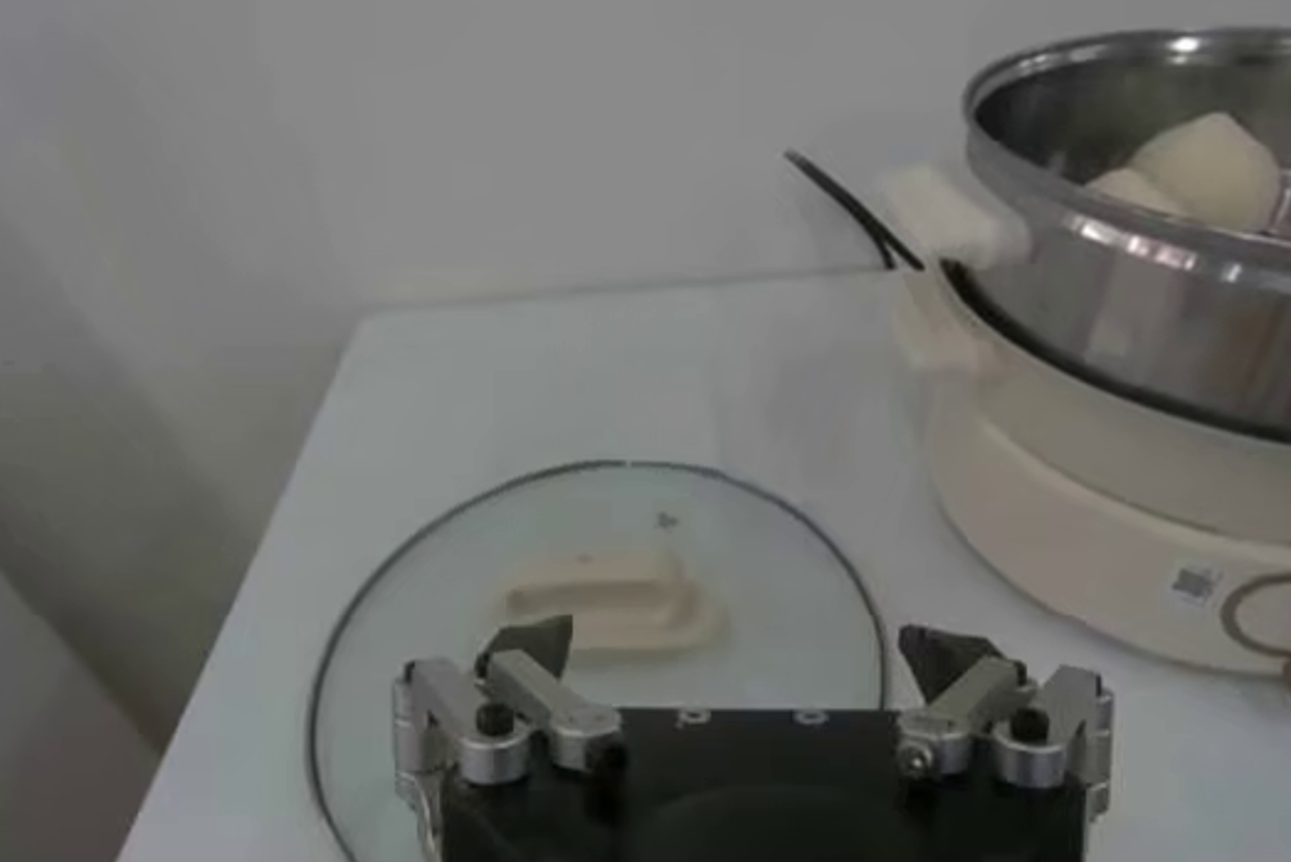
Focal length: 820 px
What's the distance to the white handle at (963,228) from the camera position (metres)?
About 0.344 m.
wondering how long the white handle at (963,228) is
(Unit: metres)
About 0.067 m.
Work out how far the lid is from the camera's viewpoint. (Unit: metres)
About 0.408 m.
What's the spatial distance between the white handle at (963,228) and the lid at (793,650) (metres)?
About 0.216 m.
